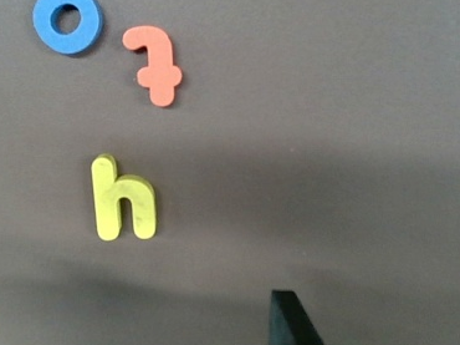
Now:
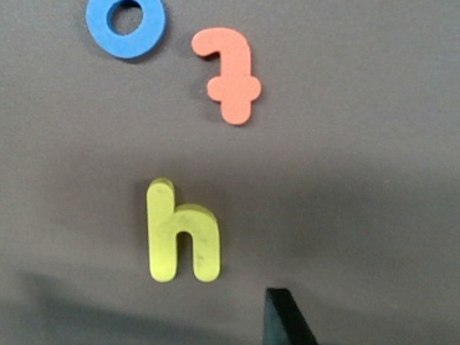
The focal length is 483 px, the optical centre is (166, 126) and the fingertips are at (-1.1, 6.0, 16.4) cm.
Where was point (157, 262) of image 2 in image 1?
[103, 224]
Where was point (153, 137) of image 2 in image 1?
[96, 119]
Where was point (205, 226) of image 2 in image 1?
[142, 192]
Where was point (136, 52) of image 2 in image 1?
[76, 49]
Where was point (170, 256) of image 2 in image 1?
[113, 219]
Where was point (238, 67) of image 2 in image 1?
[162, 59]
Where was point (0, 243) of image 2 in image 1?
out of view
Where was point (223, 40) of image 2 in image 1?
[148, 36]
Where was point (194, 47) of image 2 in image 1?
[125, 43]
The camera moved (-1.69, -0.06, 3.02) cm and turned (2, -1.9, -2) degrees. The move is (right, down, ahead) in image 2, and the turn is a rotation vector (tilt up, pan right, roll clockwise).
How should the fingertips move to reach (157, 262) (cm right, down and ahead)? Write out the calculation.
Match in image 1: (103, 224)
Lens distortion: small
Corrected for the turn = (103, 224) rotated by (-2, 1.9, 2) degrees = (115, 239)
Disparity in x = 115 − 157 = -42 px
Pixels from centre = 115 − 166 = -51 px
Depth = (focal length × move right − pixels from centre × move ahead) ÷ disparity = (483 × (-1.69) − (-51) × 3.02) ÷ (-42) = (-816.27 − (-154.02)) ÷ (-42) = -662.25 ÷ (-42) = 15.8 cm
Right of the camera = (x − centre x) × depth ÷ focal length = (157 − 166) × 15.8 ÷ 483 = -0.3 cm
Down from the camera = (y − centre y) × depth ÷ focal length = (262 − 126) × 15.8 ÷ 483 = 4.4 cm
Offset = (right, down, depth) − fingertips = (-0.3, 4.4, 15.8) − (-1.1, 6.0, 16.4) = (0.8, -1.6, -0.6) cm
Would closing now pinch that exact spot? maybe
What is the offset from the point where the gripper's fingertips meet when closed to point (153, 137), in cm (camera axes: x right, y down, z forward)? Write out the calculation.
Match in image 1: (96, 119)
Lens distortion: small
Corrected for the turn = (96, 119) rotated by (-2, 1.9, 2) degrees = (112, 134)
Disparity in x = 112 − 153 = -41 px
Pixels from centre = 112 − 166 = -54 px
Depth = (focal length × move right − pixels from centre × move ahead) ÷ disparity = (483 × (-1.69) − (-54) × 3.02) ÷ (-41) = (-816.27 − (-163.08)) ÷ (-41) = -653.19 ÷ (-41) = 15.9 cm
Right of the camera = (x − centre x) × depth ÷ focal length = (153 − 166) × 15.9 ÷ 483 = -0.4 cm
Down from the camera = (y − centre y) × depth ÷ focal length = (137 − 126) × 15.9 ÷ 483 = 0.4 cm
Offset = (right, down, depth) − fingertips = (-0.4, 0.4, 15.9) − (-1.1, 6.0, 16.4) = (0.7, -5.6, -0.5) cm
Would closing now pinch that exact spot? no
